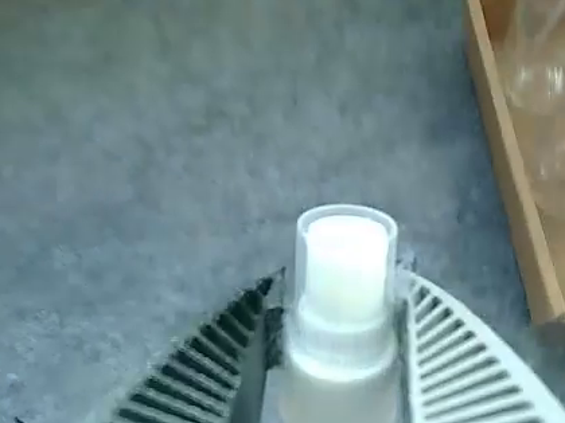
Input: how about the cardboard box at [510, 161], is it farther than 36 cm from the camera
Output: No
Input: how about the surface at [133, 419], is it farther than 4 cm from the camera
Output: Yes
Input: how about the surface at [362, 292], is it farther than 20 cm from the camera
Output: No
